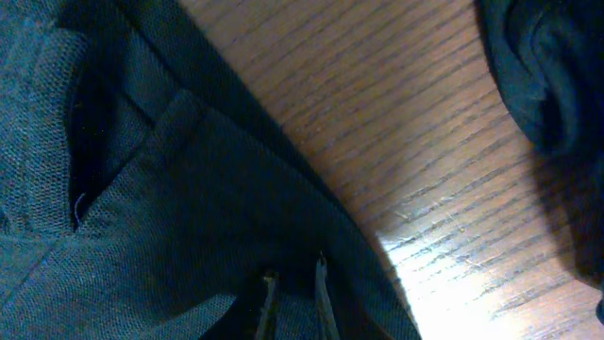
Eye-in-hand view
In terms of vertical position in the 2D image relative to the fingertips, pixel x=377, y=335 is further down.
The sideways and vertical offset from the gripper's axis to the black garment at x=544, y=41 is 5.3 centimetres right and 6.9 centimetres up.
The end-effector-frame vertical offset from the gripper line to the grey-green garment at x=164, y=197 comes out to 2.4 centimetres up.
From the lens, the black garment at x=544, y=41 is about 6.5 centimetres away.
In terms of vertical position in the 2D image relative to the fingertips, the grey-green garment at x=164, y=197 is further up.
